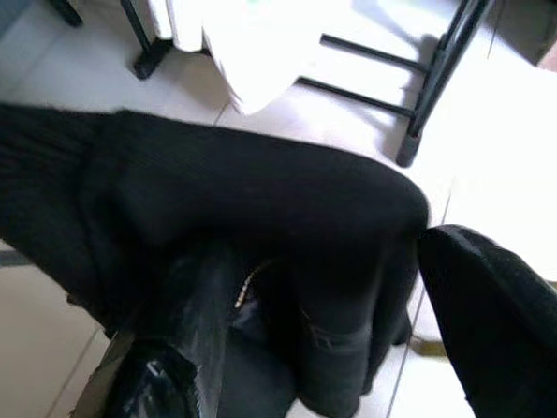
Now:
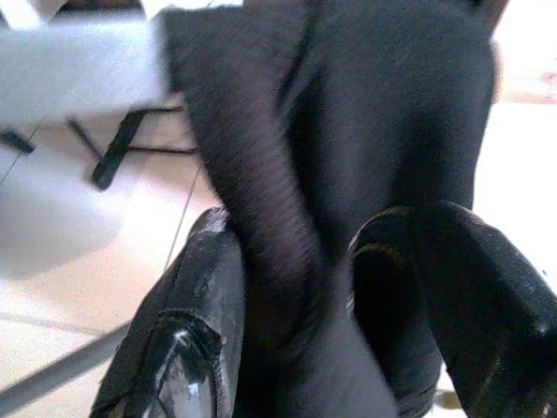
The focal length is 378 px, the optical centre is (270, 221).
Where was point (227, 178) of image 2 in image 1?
moved
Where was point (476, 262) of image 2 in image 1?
on the gripper
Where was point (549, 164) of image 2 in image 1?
out of view
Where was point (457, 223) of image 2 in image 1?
on the gripper
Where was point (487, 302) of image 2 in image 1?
on the gripper
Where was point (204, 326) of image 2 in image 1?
on the gripper
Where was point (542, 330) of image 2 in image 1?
on the gripper
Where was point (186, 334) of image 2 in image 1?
on the gripper
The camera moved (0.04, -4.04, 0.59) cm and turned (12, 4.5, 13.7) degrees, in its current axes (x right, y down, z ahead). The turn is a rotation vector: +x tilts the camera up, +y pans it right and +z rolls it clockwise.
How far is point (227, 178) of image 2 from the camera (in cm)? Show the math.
Match in image 1: it moved, so can't triangulate
Estimated depth ≈ 7.4 cm
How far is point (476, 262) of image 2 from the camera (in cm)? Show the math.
Match in image 1: it moves with the camera, so can't triangulate
Estimated depth ≈ 7.1 cm
